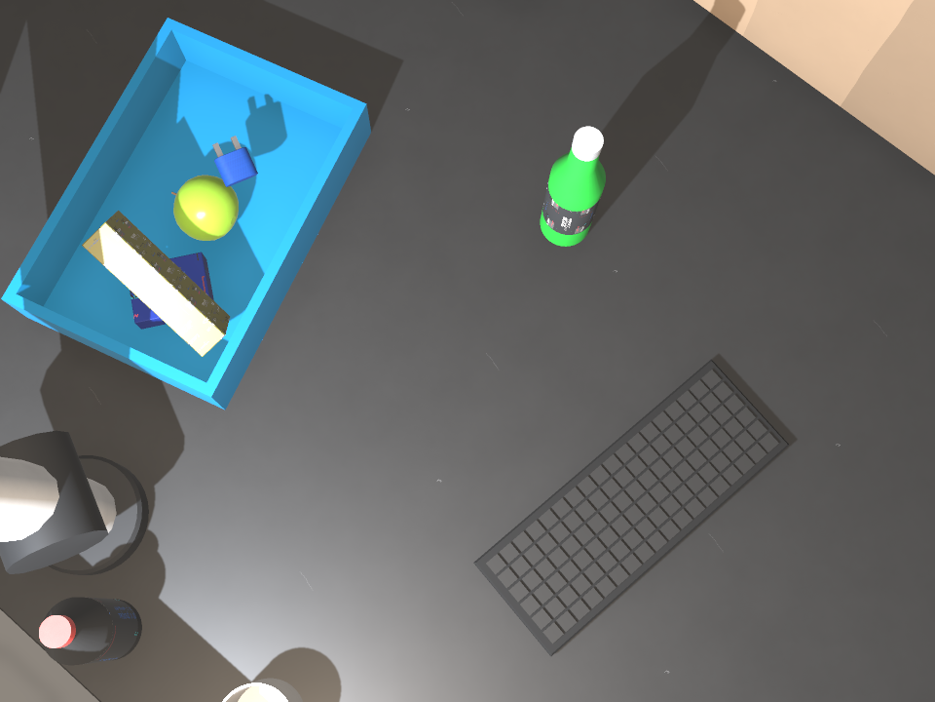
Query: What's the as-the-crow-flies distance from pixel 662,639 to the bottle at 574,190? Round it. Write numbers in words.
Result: Fifty centimetres.
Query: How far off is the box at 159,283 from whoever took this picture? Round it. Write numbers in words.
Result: One hundred thirteen centimetres.
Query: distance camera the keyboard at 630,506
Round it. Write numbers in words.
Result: One hundred twenty centimetres.
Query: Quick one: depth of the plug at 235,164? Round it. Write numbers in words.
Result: One hundred twenty-two centimetres.
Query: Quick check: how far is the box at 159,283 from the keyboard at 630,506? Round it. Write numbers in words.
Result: Fifty-six centimetres.
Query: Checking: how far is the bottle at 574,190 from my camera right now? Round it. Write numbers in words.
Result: One hundred fourteen centimetres.
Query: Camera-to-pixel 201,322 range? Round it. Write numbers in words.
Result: One hundred fifteen centimetres.
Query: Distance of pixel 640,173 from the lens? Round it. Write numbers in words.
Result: One hundred thirty-one centimetres.
